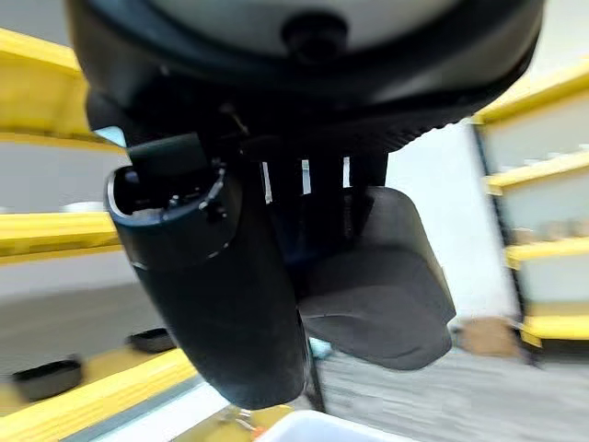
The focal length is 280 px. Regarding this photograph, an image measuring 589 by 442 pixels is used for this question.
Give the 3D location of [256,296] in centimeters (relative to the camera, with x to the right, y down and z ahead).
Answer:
(-0.8, 1.5, 6.5)

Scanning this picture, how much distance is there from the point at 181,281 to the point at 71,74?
891mm

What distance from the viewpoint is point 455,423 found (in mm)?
1172

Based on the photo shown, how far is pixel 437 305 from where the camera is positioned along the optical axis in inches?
4.04

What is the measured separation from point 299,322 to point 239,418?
1193 millimetres

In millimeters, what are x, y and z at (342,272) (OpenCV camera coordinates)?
(16, 13, 87)

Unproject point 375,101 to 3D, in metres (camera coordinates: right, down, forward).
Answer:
(0.015, -0.024, 0.051)

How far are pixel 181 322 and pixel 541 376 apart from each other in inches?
75.04

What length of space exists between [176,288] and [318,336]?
2.48 inches

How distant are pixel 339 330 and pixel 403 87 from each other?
3.22 inches

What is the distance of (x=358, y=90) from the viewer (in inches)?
1.93

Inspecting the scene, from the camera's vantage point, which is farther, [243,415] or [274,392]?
[243,415]

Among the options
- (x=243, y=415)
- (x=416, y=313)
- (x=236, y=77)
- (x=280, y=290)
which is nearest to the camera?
(x=236, y=77)

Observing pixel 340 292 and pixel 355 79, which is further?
pixel 340 292

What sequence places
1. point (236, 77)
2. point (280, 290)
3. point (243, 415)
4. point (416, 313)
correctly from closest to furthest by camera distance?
point (236, 77) → point (280, 290) → point (416, 313) → point (243, 415)

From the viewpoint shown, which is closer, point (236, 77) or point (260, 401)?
point (236, 77)

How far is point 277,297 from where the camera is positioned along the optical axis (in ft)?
0.225

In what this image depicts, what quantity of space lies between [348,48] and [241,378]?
8.4 cm

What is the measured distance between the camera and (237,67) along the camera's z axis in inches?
1.78

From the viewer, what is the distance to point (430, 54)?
45 millimetres

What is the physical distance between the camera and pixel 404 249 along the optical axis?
91mm

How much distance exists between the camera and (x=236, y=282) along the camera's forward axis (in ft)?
0.202

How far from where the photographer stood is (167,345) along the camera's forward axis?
77.2 centimetres
